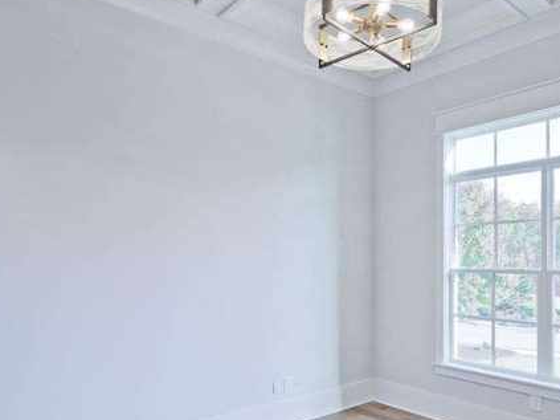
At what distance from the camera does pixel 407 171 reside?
4.20m

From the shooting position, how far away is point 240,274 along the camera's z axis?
3.58 m

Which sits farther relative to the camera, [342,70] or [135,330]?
[342,70]

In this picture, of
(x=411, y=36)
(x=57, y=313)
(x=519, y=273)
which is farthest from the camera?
(x=519, y=273)

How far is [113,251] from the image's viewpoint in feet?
9.98

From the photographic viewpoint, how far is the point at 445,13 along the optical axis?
3623 mm

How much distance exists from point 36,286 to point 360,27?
86.0 inches

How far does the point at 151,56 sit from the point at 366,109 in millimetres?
2059

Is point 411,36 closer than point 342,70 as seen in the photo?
Yes

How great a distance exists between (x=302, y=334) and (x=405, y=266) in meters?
1.08

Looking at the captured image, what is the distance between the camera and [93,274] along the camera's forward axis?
2965 mm

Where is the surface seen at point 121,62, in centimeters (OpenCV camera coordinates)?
(-98, -91, 314)

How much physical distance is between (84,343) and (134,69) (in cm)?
170

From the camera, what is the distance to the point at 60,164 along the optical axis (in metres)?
2.90

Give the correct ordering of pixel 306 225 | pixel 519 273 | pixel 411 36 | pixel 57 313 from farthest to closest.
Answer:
pixel 306 225 → pixel 519 273 → pixel 57 313 → pixel 411 36

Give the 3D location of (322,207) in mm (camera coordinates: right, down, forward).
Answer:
(367, -22, 4129)

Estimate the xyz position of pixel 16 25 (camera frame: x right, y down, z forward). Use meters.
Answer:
(-1.42, -1.00, 2.81)

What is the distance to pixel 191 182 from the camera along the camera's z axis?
3.38 meters

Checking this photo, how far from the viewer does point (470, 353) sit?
3699 millimetres

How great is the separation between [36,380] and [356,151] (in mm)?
2995

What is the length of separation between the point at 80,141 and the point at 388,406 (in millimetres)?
3202

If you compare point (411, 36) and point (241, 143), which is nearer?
point (411, 36)

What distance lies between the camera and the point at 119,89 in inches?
123
